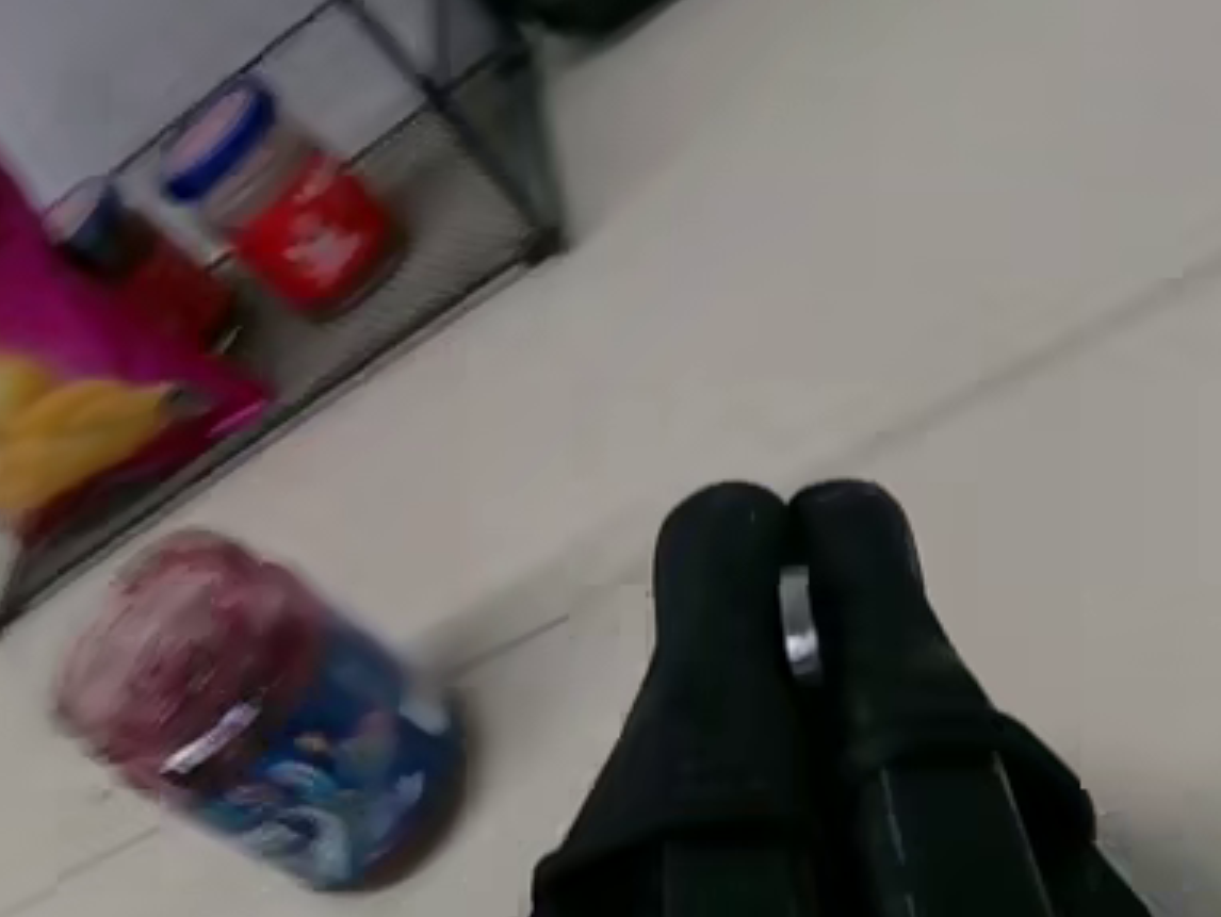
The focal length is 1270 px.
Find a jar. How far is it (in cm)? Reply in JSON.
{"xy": [218, 685], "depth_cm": 26.6}
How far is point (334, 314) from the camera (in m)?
0.520
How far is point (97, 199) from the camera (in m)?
0.529
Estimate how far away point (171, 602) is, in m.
0.276
